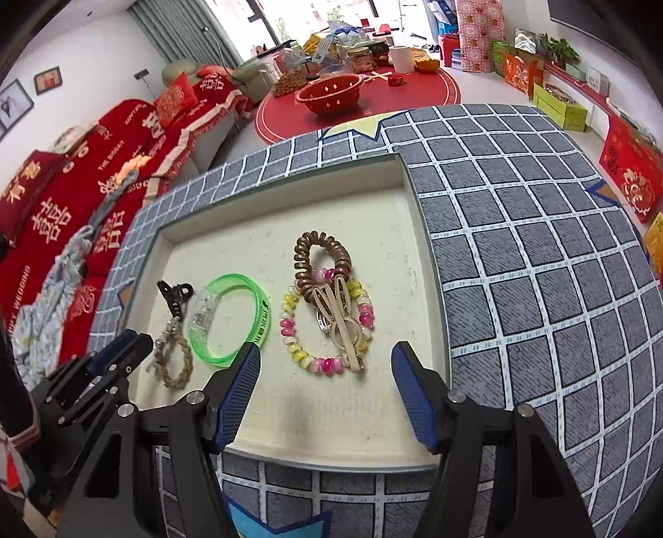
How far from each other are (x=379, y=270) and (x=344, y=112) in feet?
1.821

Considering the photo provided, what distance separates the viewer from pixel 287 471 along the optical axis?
130mm

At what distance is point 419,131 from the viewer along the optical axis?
0.779ft

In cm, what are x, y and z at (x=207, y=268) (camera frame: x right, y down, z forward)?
(-11.8, -1.5, 23.9)

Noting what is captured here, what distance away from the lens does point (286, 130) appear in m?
0.598

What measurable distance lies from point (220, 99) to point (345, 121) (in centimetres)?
155.8

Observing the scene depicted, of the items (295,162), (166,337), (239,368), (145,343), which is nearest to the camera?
(239,368)

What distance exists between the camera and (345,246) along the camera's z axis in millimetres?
195

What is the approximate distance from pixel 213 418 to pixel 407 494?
0.119 m

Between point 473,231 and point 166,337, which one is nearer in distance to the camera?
point 473,231

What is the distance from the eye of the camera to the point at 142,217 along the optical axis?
0.399m

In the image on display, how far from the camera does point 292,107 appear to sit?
2.226 feet

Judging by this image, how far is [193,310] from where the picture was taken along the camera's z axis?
0.219 meters

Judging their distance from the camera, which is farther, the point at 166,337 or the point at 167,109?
the point at 167,109

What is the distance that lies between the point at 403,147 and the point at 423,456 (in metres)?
0.270

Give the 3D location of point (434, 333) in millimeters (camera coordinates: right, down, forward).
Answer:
(65, 30, 139)

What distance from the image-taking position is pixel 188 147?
111.8cm
